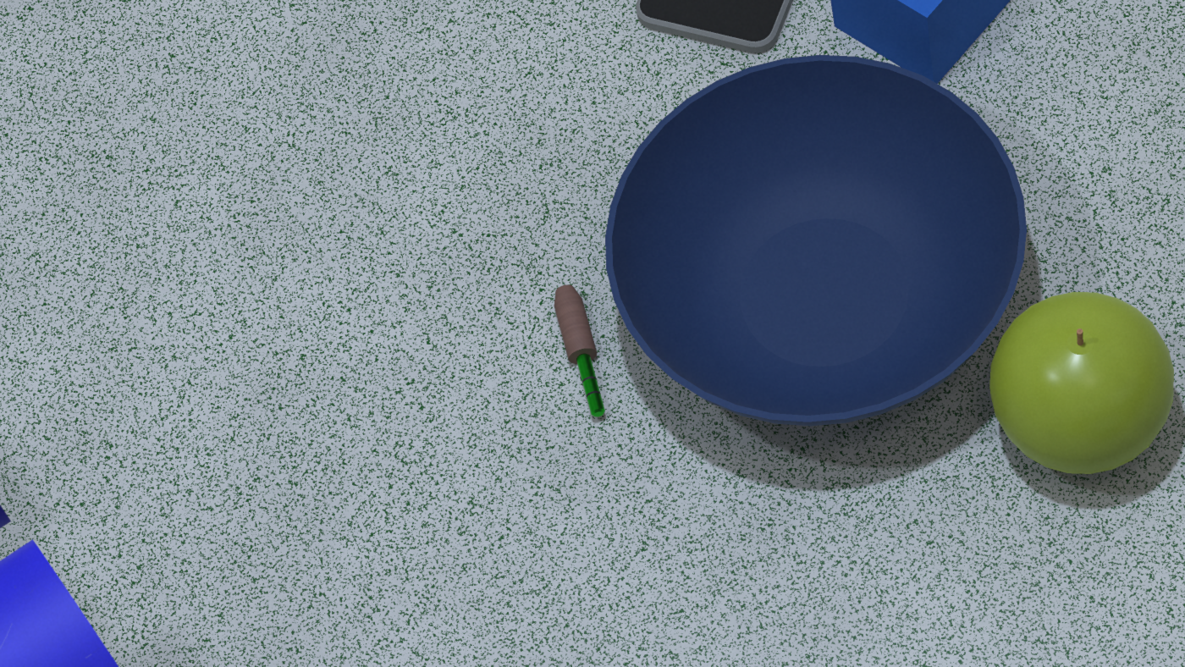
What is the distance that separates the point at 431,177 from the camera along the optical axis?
5.280ft

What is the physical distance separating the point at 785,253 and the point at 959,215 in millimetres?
80

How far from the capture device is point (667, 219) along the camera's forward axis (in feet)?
5.087

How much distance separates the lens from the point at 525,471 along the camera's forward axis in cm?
153.1

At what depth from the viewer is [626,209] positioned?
1.530m

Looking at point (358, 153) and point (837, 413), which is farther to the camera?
point (358, 153)

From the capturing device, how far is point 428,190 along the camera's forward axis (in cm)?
160.6

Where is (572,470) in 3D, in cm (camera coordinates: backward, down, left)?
(-152.8, 5.9, 0.9)

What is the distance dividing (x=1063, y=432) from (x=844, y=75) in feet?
0.664

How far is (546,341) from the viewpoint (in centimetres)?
156.0

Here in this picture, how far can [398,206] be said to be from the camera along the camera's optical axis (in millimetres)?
1605

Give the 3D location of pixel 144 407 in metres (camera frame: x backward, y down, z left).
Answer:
(-1.573, 0.033, 0.200)

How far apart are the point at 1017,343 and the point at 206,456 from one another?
1.193ft

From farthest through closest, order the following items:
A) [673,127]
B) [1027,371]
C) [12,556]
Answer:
[673,127] → [1027,371] → [12,556]

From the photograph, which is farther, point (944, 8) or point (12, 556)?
point (944, 8)

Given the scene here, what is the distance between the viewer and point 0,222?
163.1 cm

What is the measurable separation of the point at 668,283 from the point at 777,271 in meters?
0.051

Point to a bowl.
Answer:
(816, 239)
